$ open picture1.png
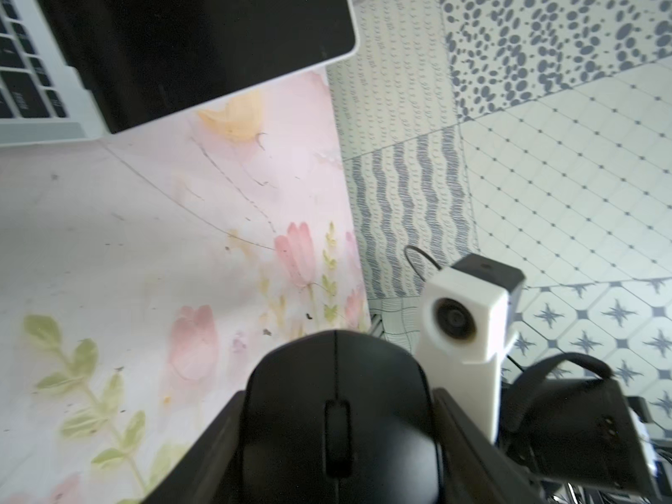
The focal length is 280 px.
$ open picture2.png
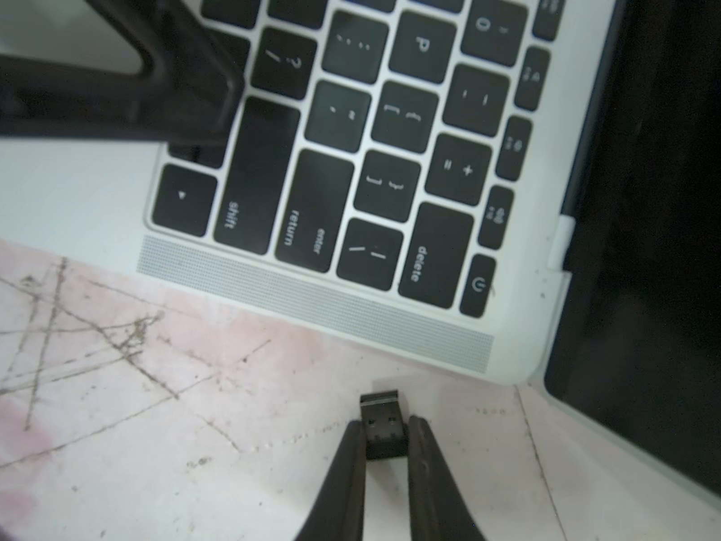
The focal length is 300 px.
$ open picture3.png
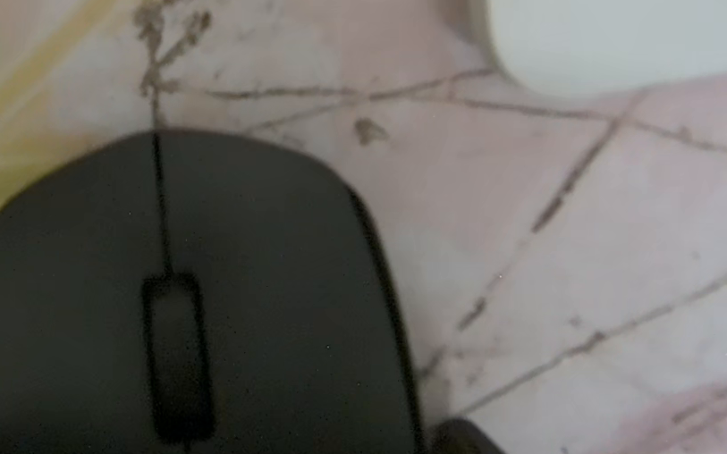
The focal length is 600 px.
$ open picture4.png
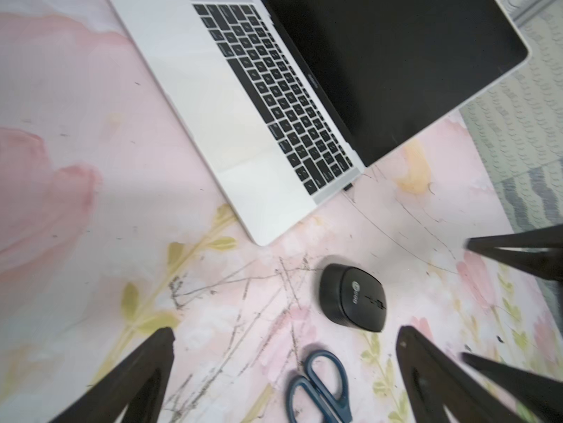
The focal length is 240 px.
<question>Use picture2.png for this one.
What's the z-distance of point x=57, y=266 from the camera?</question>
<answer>about 4.2 in</answer>
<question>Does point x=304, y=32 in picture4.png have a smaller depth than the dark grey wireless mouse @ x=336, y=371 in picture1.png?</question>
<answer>nope</answer>
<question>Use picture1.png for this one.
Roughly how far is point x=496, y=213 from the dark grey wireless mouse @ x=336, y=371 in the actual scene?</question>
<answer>about 25.4 in</answer>
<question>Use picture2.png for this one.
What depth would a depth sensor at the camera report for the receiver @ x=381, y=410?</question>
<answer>about 3.8 in</answer>
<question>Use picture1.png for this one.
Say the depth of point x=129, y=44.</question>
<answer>about 8.2 in</answer>
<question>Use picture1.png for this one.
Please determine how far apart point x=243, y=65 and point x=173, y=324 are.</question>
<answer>about 8.5 in</answer>
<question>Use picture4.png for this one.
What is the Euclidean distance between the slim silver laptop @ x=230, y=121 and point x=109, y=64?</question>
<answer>about 4.9 in</answer>
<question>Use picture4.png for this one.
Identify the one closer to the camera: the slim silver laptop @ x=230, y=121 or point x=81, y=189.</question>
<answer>point x=81, y=189</answer>
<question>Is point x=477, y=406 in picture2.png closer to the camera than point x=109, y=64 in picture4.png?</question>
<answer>yep</answer>
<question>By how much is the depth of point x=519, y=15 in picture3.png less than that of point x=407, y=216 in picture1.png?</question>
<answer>24.3 in</answer>
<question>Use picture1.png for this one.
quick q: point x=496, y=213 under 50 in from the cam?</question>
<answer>yep</answer>
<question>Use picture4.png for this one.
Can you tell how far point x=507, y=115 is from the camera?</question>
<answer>about 24.4 in</answer>
